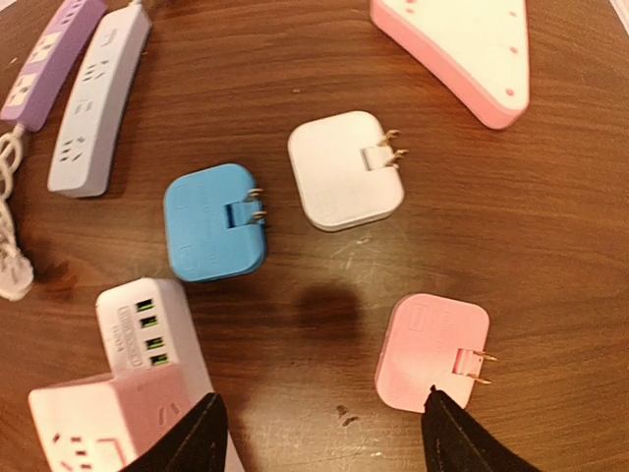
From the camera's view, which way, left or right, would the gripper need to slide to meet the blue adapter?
left

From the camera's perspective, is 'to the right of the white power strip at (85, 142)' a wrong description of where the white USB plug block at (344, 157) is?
no

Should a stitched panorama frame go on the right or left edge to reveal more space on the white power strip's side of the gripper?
left

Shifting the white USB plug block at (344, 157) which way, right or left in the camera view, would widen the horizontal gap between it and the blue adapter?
right

